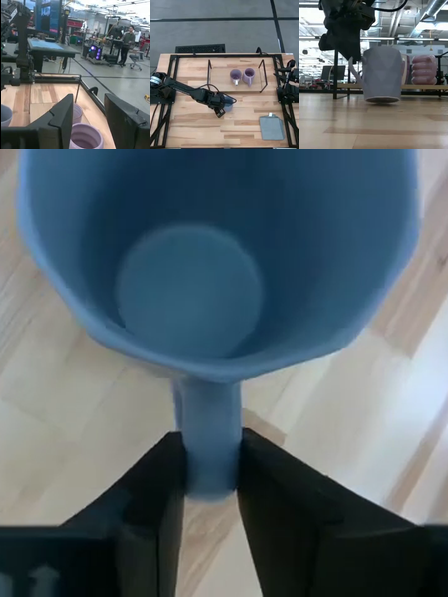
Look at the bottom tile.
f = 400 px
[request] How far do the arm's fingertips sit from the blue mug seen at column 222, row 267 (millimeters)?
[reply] Around 67 mm, I'd say.
